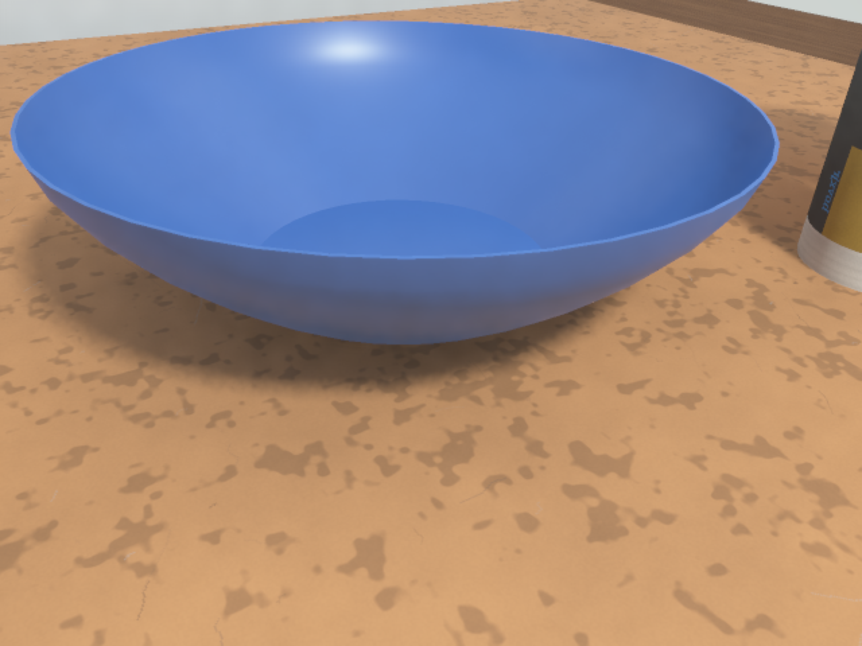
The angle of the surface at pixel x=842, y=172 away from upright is 0 degrees.
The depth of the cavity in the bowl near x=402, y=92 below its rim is 6 cm.
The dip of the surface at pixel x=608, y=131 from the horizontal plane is 45 degrees.
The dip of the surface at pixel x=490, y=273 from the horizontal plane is 71 degrees.
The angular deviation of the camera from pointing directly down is 57 degrees.
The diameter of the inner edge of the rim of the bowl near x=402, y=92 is 24 cm.
